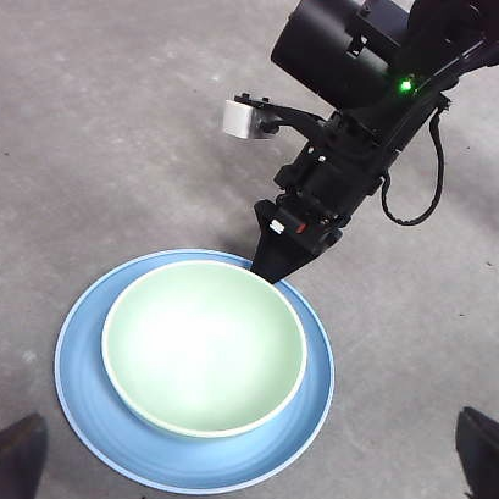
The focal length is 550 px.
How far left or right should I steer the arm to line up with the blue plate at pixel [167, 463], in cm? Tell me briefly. Something like 5.8 cm left.
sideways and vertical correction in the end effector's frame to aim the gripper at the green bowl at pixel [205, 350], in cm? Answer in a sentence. The in-plane displacement from the gripper axis to the green bowl at pixel [205, 350] amounts to 3.8 cm left and 11.7 cm down.
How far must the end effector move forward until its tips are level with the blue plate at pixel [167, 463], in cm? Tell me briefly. Roughly 19.6 cm.
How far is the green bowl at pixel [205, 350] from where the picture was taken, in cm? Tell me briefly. Estimated at 42.1 cm.
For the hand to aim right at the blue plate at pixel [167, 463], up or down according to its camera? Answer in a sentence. That's a move down.
